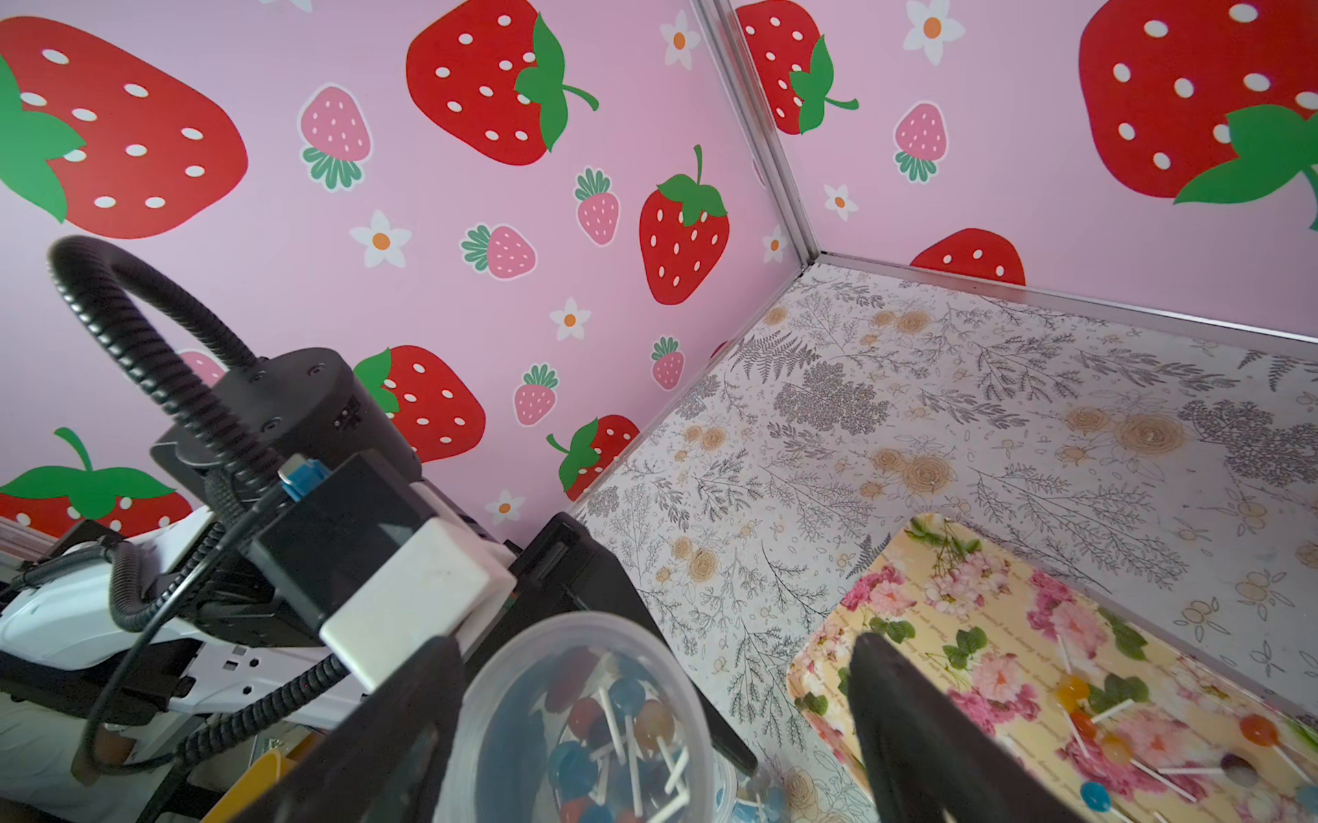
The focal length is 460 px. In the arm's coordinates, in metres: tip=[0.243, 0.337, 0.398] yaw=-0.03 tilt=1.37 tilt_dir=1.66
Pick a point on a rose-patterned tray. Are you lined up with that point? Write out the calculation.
Rose-patterned tray: pixel (972, 612)
Where the gripper would land if it went straight down: (688, 693)
Gap right in the picture ≈ 0.093 m
Gap up in the picture ≈ 0.155 m
Picture right, in the arm's axes = (cos(yaw), sin(yaw)) = (cos(-0.03), sin(-0.03)) = (1.000, -0.030)
Picture up, in the arm's axes = (-sin(yaw), cos(yaw)) = (0.030, 1.000)
Move = gap right × picture right + gap up × picture up = 0.093 × (1.000, -0.030) + 0.155 × (0.030, 1.000) = (0.098, 0.152) m
New position = tip + move = (0.243, 0.337) + (0.098, 0.152) = (0.341, 0.489) m
Length of the move = √(0.098² + 0.152²) = 0.181 m
Lined up (within 0.02 m)? 0.181 ≥ 0.02, so no
